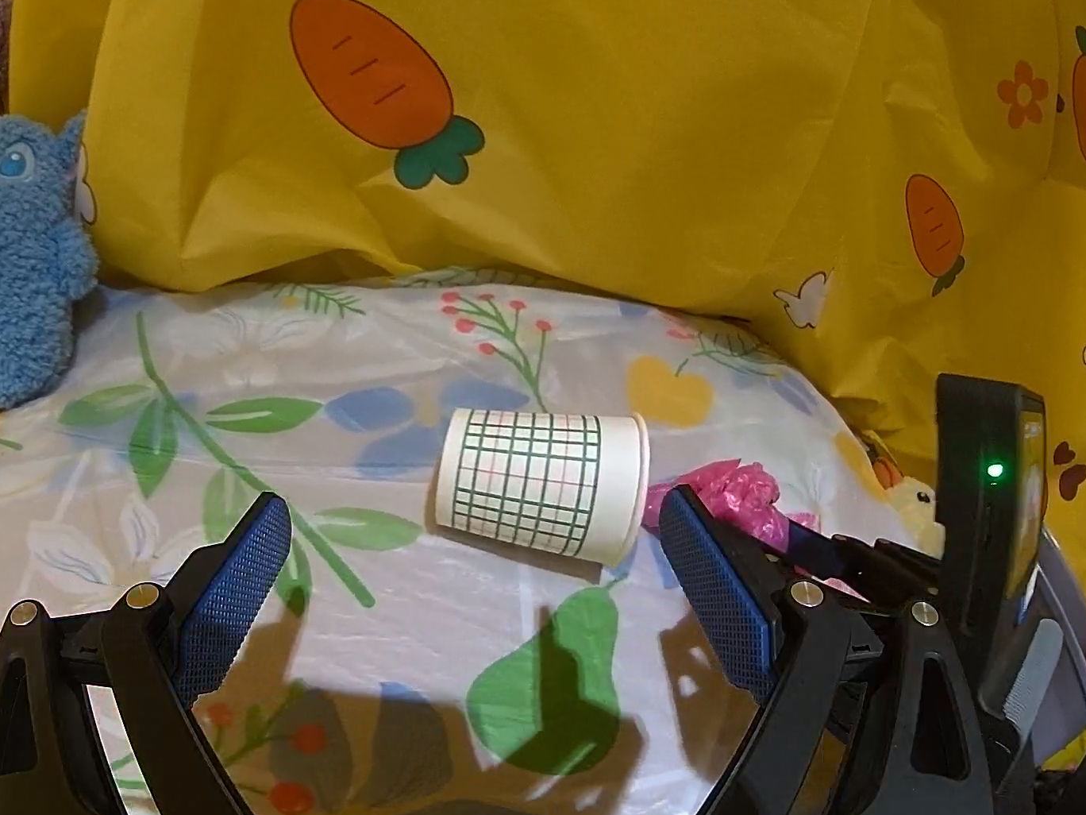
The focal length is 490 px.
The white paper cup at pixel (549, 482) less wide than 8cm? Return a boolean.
True
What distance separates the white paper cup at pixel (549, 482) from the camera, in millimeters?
171mm.
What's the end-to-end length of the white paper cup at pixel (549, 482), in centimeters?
7.7cm.
